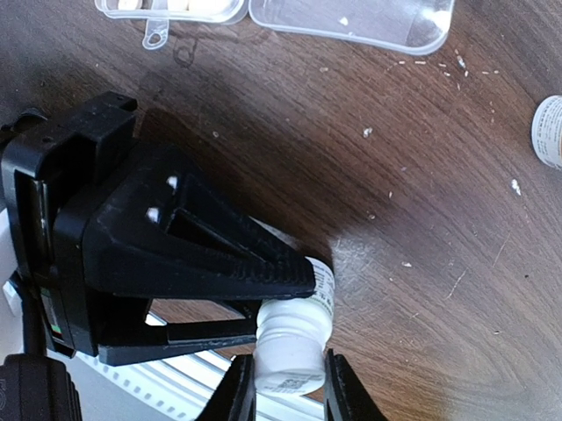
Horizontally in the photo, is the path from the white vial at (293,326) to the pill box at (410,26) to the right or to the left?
right

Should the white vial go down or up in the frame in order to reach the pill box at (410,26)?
up

